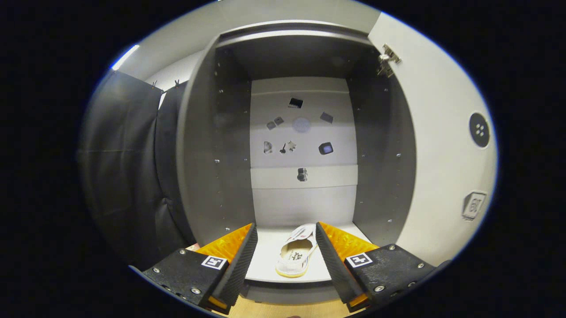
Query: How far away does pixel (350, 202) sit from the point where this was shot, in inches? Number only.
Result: 16.9
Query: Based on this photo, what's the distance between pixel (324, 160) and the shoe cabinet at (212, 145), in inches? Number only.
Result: 12.5
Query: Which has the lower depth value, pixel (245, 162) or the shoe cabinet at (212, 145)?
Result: shoe cabinet at (212, 145)
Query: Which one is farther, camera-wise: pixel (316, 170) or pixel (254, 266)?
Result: pixel (316, 170)
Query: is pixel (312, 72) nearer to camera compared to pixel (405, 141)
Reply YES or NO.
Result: NO
